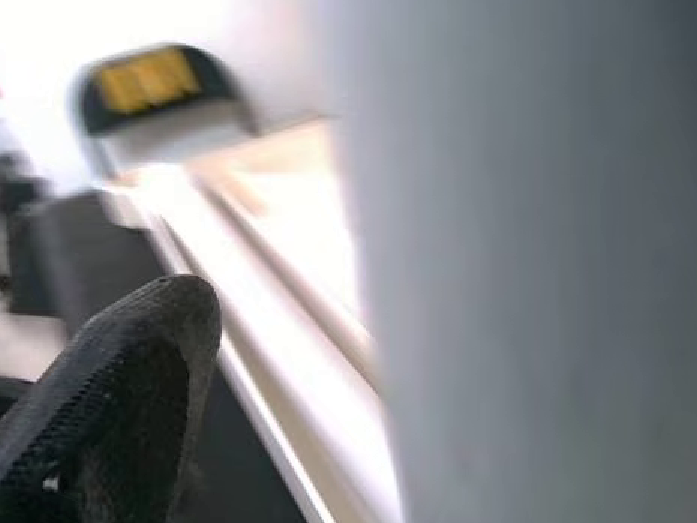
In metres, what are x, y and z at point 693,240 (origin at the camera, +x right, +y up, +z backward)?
(0.041, 0.002, -0.073)

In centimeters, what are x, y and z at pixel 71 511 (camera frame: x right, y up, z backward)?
(-2.6, -2.4, -6.1)

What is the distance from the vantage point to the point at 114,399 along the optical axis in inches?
2.69

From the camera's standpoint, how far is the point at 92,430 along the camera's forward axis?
0.211 ft

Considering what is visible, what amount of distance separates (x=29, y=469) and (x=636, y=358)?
0.238 feet

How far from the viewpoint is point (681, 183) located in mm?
73

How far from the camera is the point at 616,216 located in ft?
0.267

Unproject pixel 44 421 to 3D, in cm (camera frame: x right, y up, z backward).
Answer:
(-3.1, -1.6, -6.4)

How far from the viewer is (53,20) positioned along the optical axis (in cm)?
81.9

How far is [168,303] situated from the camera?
8.7 cm

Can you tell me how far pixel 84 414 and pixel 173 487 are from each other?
19 mm

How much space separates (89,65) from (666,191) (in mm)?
902

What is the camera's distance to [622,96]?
0.086m

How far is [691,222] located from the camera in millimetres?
72

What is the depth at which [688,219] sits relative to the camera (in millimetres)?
73

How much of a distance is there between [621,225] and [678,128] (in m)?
0.015
